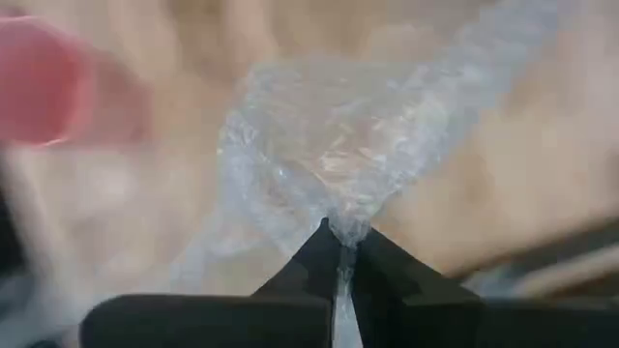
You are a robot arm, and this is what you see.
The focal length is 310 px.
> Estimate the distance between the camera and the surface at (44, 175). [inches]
11.3 inches.
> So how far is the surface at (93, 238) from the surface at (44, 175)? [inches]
2.9 inches.
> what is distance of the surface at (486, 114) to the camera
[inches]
13.2 inches.
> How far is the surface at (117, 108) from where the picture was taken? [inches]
11.6 inches.
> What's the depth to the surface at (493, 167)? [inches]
13.3 inches.
